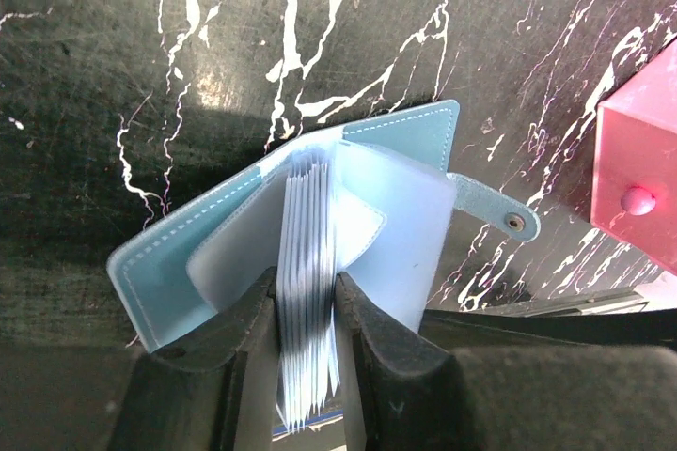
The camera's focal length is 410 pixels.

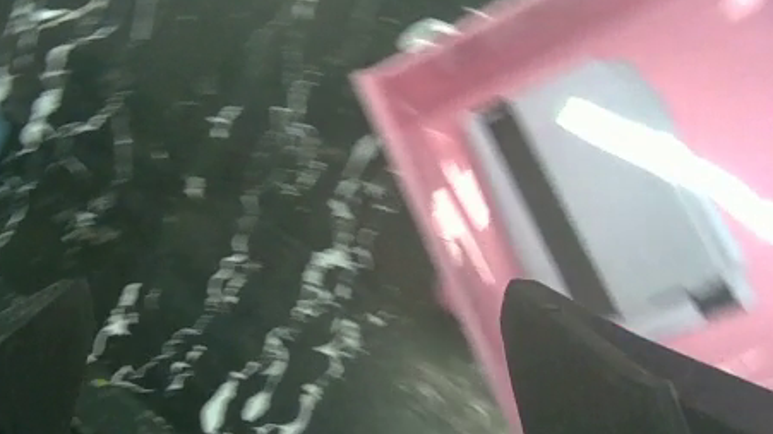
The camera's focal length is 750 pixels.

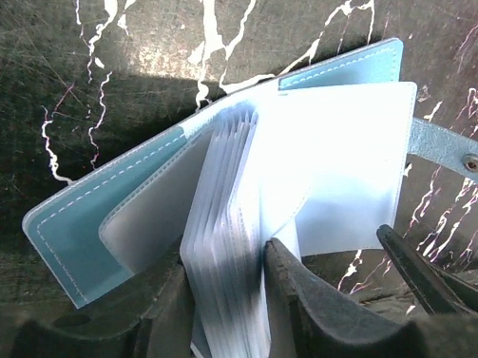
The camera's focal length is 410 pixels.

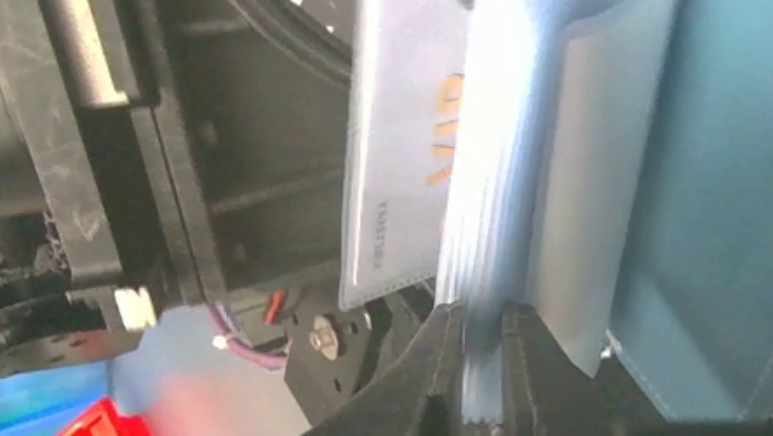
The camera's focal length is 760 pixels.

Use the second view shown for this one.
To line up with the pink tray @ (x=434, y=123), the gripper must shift right.
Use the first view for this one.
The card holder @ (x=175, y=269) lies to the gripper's left.
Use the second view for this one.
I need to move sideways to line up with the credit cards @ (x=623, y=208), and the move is 12.2 cm right.
